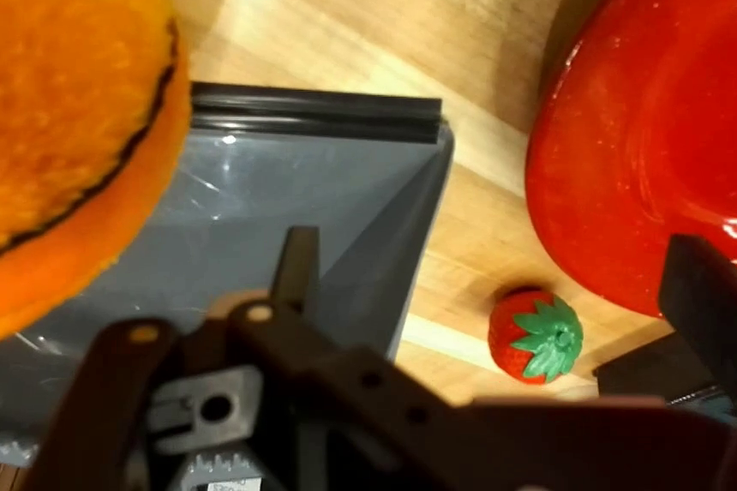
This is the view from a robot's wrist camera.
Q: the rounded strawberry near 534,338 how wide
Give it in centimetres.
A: 4 centimetres
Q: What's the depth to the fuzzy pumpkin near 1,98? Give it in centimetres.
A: 11 centimetres
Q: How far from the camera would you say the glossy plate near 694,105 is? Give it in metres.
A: 0.21 metres
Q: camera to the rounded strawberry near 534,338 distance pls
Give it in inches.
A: 11 inches
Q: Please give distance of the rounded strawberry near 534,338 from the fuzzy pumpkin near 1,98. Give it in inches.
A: 9 inches
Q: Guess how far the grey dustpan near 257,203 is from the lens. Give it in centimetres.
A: 25 centimetres
